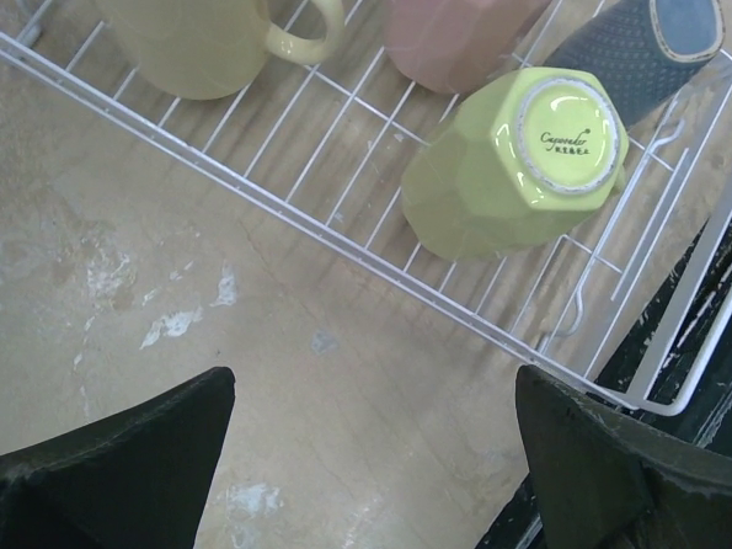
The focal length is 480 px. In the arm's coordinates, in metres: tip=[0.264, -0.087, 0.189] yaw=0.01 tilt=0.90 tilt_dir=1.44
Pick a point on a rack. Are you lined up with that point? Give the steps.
Rack: at (315, 144)
Going straight down, the gripper lands at: (336, 351)
Error right in the image ~ -0.017 m
Error up in the image ~ 0.139 m
Image right, in the arm's axes = (cos(yaw), sin(yaw)) = (cos(0.01), sin(0.01)) = (1.000, 0.010)
Image up, in the arm's axes = (-sin(yaw), cos(yaw)) = (-0.010, 1.000)
Move = error right * image right + error up * image up = -0.017 * (1.000, 0.010) + 0.139 * (-0.010, 1.000) = (-0.018, 0.139) m
Target = tip + move = (0.264, -0.087) + (-0.018, 0.139) = (0.246, 0.052) m
Length of the move = sqrt((-0.018)**2 + 0.139**2) = 0.140 m
Lined up (within 0.02 m)? 0.140 >= 0.02, so no
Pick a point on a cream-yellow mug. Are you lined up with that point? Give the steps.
Cream-yellow mug: at (194, 48)
Going straight down, the gripper lands at: (336, 351)
Error right in the image ~ -0.074 m
Error up in the image ~ 0.145 m
Image right, in the arm's axes = (cos(yaw), sin(yaw)) = (cos(0.01), sin(0.01)) = (1.000, 0.010)
Image up, in the arm's axes = (-sin(yaw), cos(yaw)) = (-0.010, 1.000)
Move = error right * image right + error up * image up = -0.074 * (1.000, 0.010) + 0.145 * (-0.010, 1.000) = (-0.075, 0.144) m
Target = tip + move = (0.264, -0.087) + (-0.075, 0.144) = (0.189, 0.057) m
Length of the move = sqrt((-0.075)**2 + 0.144**2) = 0.162 m
Lined up (within 0.02 m)? 0.162 >= 0.02, so no
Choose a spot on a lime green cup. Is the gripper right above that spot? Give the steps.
Lime green cup: at (525, 159)
Going straight down, the gripper lands at: (336, 351)
Error right in the image ~ 0.062 m
Error up in the image ~ 0.081 m
Image right, in the arm's axes = (cos(yaw), sin(yaw)) = (cos(0.01), sin(0.01)) = (1.000, 0.010)
Image up, in the arm's axes = (-sin(yaw), cos(yaw)) = (-0.010, 1.000)
Move = error right * image right + error up * image up = 0.062 * (1.000, 0.010) + 0.081 * (-0.010, 1.000) = (0.061, 0.082) m
Target = tip + move = (0.264, -0.087) + (0.061, 0.082) = (0.325, -0.005) m
Length of the move = sqrt(0.061**2 + 0.082**2) = 0.102 m
Lined up (within 0.02 m)? 0.102 >= 0.02, so no
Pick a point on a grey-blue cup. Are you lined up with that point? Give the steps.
Grey-blue cup: at (644, 46)
Going straight down, the gripper lands at: (336, 351)
Error right in the image ~ 0.141 m
Error up in the image ~ 0.156 m
Image right, in the arm's axes = (cos(yaw), sin(yaw)) = (cos(0.01), sin(0.01)) = (1.000, 0.010)
Image up, in the arm's axes = (-sin(yaw), cos(yaw)) = (-0.010, 1.000)
Move = error right * image right + error up * image up = 0.141 * (1.000, 0.010) + 0.156 * (-0.010, 1.000) = (0.139, 0.157) m
Target = tip + move = (0.264, -0.087) + (0.139, 0.157) = (0.403, 0.070) m
Length of the move = sqrt(0.139**2 + 0.157**2) = 0.210 m
Lined up (within 0.02 m)? 0.210 >= 0.02, so no
